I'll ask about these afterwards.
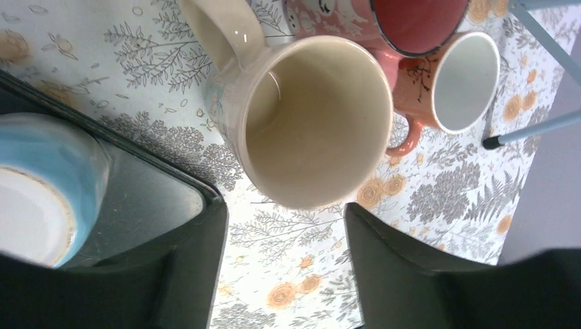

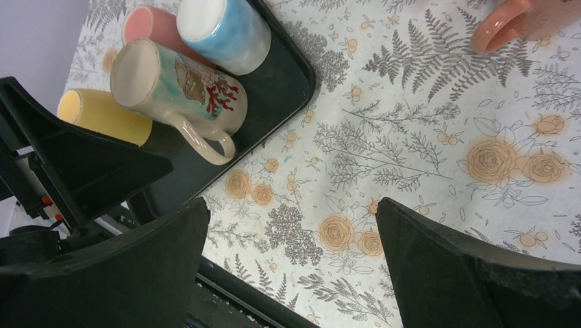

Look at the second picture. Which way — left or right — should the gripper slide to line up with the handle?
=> left
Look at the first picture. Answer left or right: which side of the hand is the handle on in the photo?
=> right
